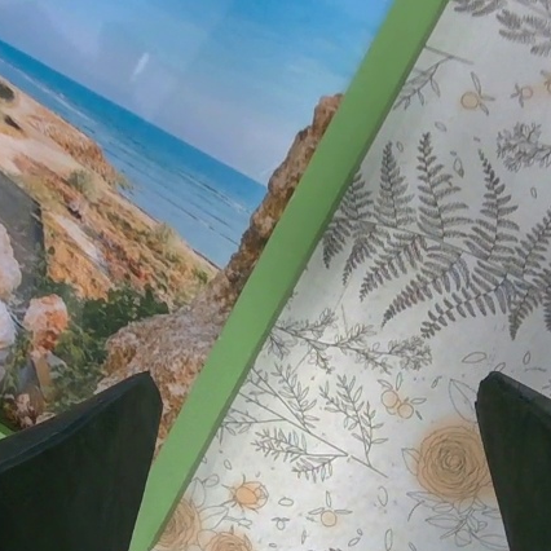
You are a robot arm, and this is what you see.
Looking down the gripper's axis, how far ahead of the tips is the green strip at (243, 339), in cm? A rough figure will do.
10 centimetres.

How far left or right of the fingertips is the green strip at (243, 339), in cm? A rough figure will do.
4 centimetres to the left.

